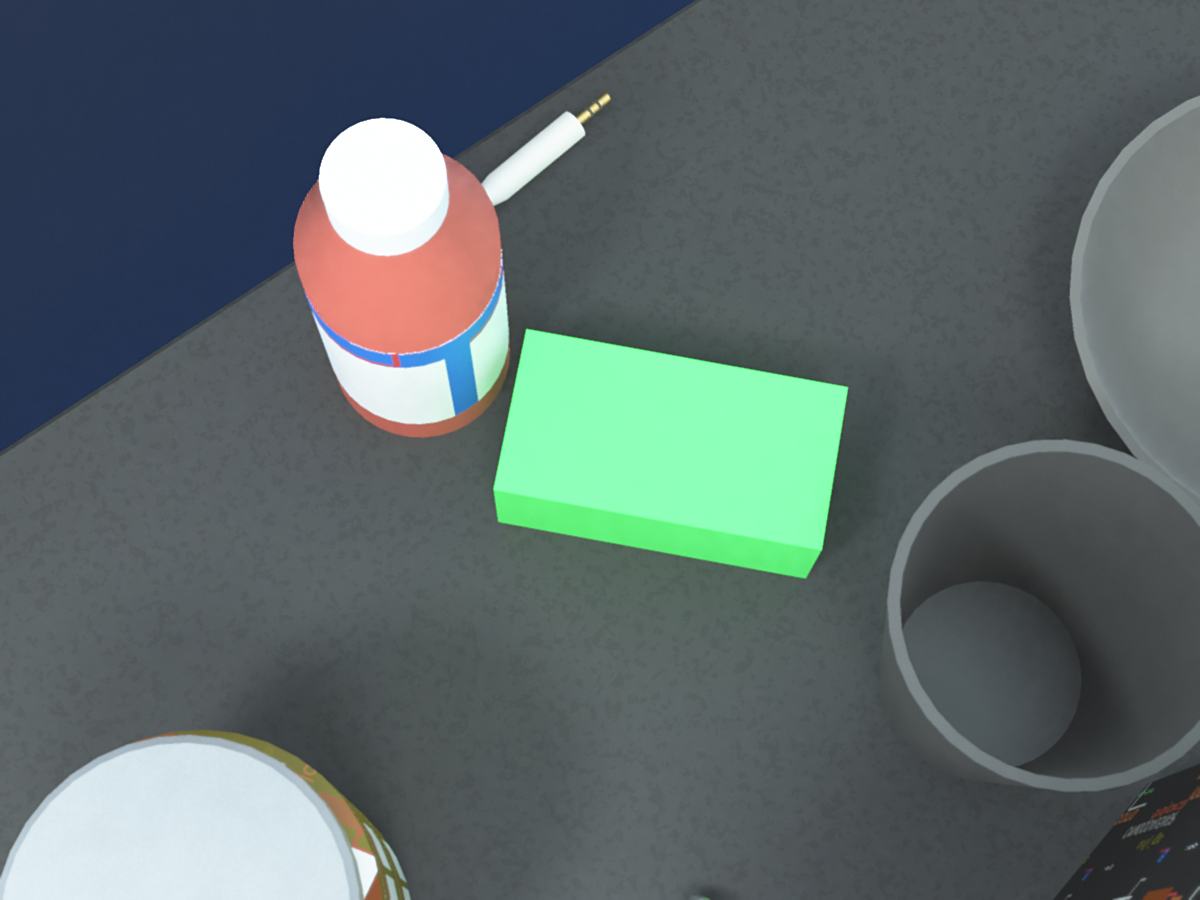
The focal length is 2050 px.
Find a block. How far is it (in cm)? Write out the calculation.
Pixel: (669, 454)
Endpoints: (507, 425), (831, 483)
Span in pixels = √((831 − 507)² + (483 − 425)²) = 329 px
Physical span ≈ 9.2 cm
Depth = focal length × physical span ÷ span in pixels = 2050 × 9.2 ÷ 329 = 57.3 cm
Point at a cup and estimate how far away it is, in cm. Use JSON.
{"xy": [1047, 620], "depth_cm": 59.5}
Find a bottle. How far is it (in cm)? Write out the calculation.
Pixel: (405, 279)
Endpoints: (304, 288), (502, 266)
Span in pixels = √((502 − 304)² + (288 − 266)²) = 199 px
Physical span ≈ 5.1 cm
Depth = focal length × physical span ÷ span in pixels = 2050 × 5.1 ÷ 199 = 52.5 cm
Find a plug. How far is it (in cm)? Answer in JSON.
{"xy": [540, 152], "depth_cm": 62.6}
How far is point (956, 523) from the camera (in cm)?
53.9
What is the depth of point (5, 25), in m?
0.720
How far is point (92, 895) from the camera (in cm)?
45.3
